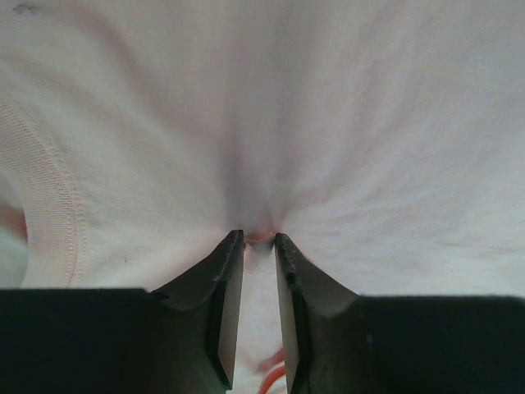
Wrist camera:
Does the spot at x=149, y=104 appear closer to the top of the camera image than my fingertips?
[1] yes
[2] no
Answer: [1]
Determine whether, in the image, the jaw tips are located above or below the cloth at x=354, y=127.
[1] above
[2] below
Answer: [2]
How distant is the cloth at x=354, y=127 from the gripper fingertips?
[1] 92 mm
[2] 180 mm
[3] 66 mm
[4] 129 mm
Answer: [3]
